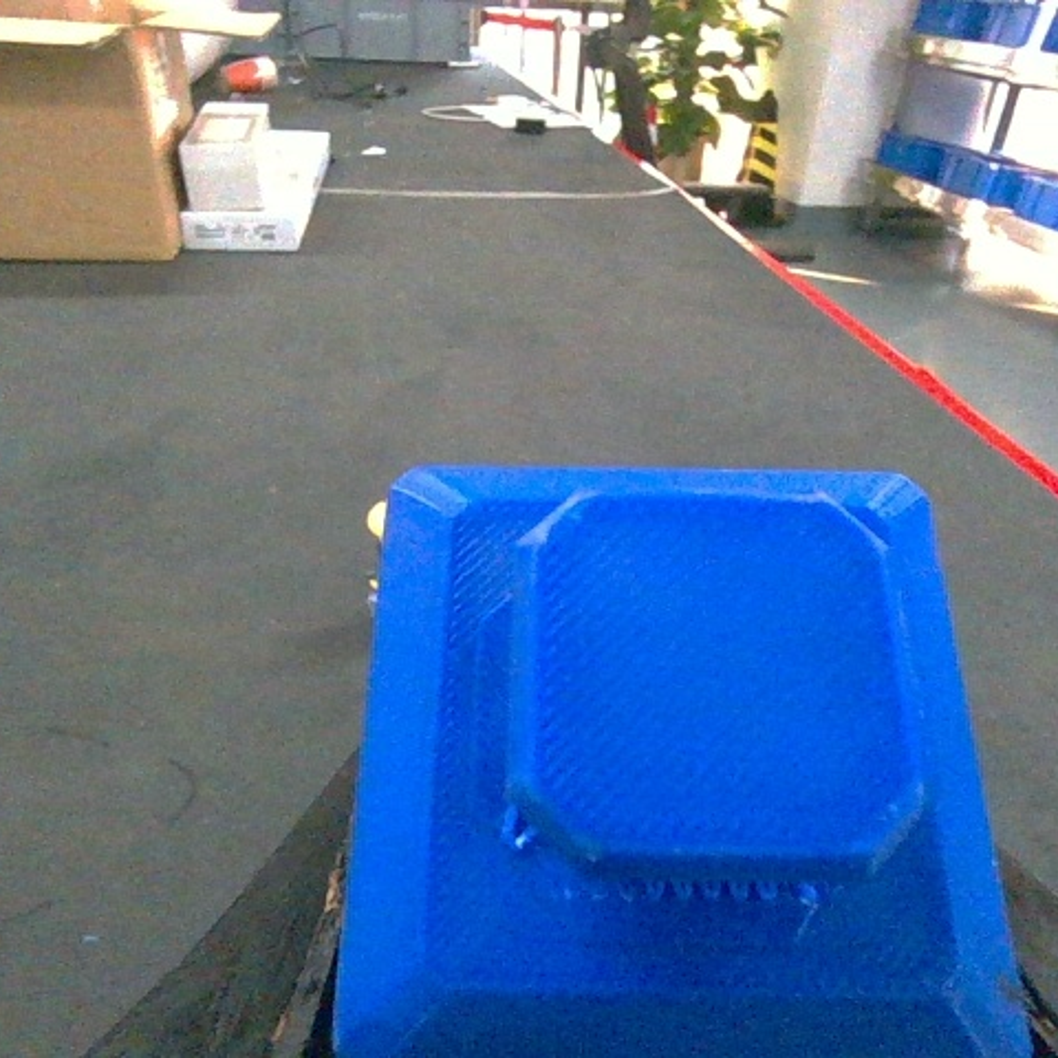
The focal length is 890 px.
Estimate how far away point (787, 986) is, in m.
0.061
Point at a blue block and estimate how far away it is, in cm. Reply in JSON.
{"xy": [710, 814], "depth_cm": 6.0}
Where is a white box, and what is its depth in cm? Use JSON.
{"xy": [225, 153], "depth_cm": 105.2}
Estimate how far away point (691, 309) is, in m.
1.037
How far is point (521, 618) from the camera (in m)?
0.063
